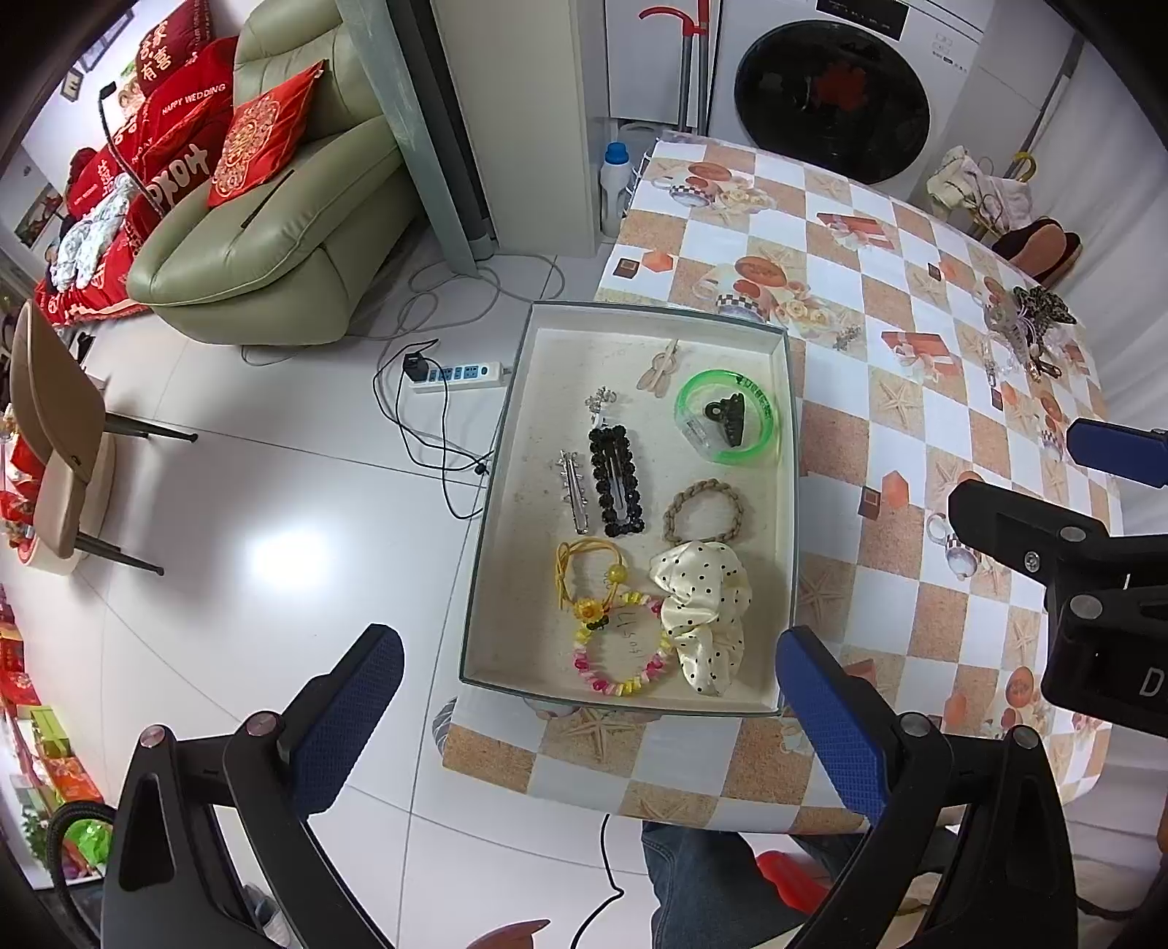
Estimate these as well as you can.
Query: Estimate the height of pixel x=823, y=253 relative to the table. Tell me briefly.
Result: It's 0.000 m up.
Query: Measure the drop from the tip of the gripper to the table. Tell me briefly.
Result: I'd estimate 0.176 m.
